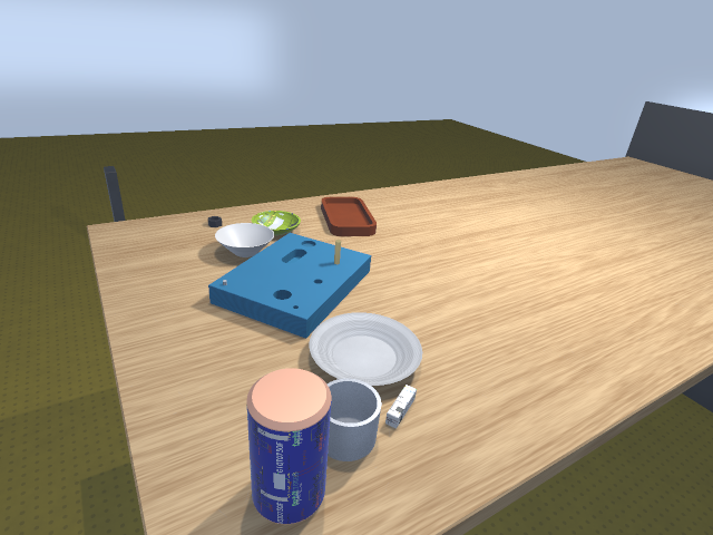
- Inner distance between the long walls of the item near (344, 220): 8.0 centimeters
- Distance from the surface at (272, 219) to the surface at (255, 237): 10.1 centimeters
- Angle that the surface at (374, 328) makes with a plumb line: 60 deg
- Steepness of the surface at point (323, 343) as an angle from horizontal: 30 deg
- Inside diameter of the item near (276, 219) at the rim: 8.8 centimeters
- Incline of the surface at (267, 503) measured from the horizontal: 90 deg
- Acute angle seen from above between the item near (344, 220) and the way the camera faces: 15 deg
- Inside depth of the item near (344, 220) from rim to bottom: 1.3 centimeters
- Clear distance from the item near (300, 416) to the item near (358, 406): 1.9 centimeters
